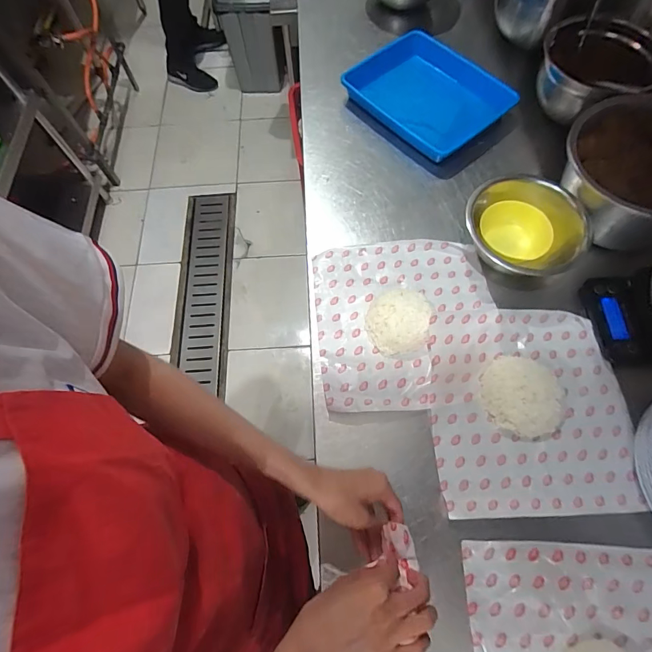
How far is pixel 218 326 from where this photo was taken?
1502mm

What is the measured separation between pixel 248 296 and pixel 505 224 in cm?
111.1

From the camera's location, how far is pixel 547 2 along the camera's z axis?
0.677m

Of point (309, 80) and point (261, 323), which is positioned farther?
point (261, 323)

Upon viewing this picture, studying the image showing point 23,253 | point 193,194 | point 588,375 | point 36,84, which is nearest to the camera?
point 23,253

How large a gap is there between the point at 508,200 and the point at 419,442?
386 millimetres

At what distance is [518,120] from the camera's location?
0.720 meters

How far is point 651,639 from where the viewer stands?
407 mm

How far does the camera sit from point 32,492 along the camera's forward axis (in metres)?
0.173

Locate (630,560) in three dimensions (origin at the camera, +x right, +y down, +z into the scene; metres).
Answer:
(0.342, 0.264, 0.435)

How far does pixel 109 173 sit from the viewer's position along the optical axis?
1.668m

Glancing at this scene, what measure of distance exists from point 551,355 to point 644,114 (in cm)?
37.6

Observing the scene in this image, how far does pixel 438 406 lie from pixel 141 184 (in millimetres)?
1806

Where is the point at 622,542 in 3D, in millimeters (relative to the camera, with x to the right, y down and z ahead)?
(342, 249, 447)

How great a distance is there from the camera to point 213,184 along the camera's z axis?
1757mm

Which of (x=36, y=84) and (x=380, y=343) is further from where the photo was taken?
(x=36, y=84)

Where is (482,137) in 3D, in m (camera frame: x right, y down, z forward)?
(0.273, -0.328, 0.674)

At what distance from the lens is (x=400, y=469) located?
48.6cm

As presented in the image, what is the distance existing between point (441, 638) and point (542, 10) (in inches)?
38.27

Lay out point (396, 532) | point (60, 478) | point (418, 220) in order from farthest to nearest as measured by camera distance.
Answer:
point (418, 220) → point (396, 532) → point (60, 478)

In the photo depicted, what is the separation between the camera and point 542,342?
543mm

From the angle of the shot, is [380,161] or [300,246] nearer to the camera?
[380,161]

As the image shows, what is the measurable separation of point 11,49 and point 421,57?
1.309 m
